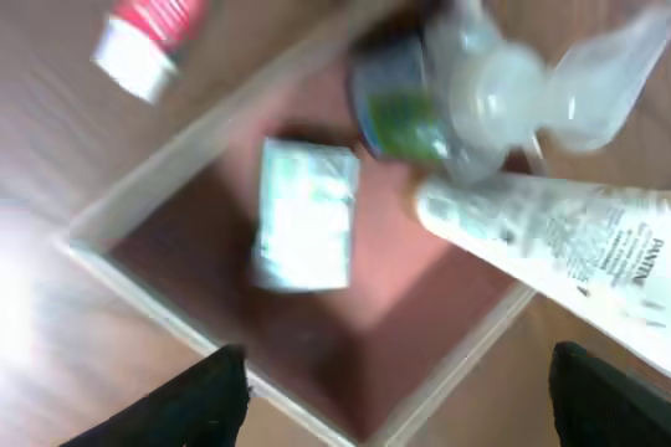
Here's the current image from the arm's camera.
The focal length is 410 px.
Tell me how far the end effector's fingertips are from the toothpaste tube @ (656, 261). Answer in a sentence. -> From the fingertips, the distance to the toothpaste tube @ (656, 261) comes to 4.6 in.
